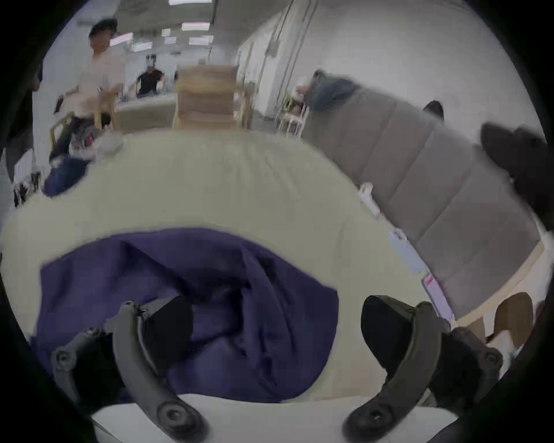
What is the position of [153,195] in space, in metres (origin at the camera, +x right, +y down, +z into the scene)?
(-0.269, -0.057, 0.290)

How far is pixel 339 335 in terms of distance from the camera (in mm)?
201

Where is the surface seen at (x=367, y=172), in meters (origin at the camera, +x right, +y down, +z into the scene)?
(0.332, -0.184, 0.531)

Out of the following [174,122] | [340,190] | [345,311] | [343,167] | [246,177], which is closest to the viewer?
[345,311]

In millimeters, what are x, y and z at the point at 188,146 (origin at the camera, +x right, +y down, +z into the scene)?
(-312, -268, 487)

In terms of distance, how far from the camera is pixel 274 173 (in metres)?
0.472

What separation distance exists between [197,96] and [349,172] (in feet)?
3.316

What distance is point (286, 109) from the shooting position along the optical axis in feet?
7.570

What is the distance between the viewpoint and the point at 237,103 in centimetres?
93.5

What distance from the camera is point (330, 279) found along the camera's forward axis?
0.269 metres

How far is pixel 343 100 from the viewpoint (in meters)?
0.536

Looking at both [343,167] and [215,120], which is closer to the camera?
[343,167]

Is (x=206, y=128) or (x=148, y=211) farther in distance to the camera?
(x=206, y=128)

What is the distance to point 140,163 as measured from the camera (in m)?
0.357

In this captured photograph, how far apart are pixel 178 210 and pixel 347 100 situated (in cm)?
72.3

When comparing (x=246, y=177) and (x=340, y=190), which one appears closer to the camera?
(x=246, y=177)

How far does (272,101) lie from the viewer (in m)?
2.777

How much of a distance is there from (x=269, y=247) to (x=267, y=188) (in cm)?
17.6

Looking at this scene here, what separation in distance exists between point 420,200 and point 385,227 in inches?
5.65

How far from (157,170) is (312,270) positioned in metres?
0.453

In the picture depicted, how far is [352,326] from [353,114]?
699 millimetres

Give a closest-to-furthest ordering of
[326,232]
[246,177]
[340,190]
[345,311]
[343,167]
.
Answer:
[345,311] → [326,232] → [246,177] → [340,190] → [343,167]

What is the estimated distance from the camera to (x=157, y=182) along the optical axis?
320mm
